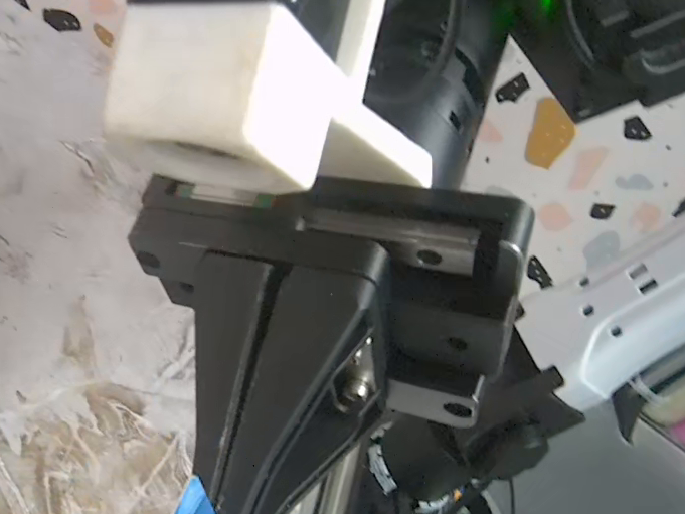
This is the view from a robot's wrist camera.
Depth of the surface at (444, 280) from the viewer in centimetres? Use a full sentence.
In camera coordinates, the surface at (444, 280) has a depth of 19.2 cm.
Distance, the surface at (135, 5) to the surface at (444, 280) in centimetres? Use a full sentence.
Taking depth into account, the surface at (135, 5) and the surface at (444, 280) are 10.6 cm apart.
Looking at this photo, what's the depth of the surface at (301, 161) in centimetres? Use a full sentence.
Looking through the camera, the surface at (301, 161) is about 12.6 cm away.
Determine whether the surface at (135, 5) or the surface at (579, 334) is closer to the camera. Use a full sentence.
Of the surface at (135, 5) and the surface at (579, 334), the one in front from the camera's view is the surface at (135, 5).
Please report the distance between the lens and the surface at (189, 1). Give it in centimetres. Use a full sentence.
The surface at (189, 1) lies at roughly 11.5 cm from the camera.
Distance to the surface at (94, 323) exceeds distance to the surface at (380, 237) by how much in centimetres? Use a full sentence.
With the surface at (380, 237) set to zero depth, the surface at (94, 323) sits at 27.7 cm.
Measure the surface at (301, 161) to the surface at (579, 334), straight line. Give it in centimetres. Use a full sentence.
The surface at (301, 161) and the surface at (579, 334) are 35.6 cm apart.
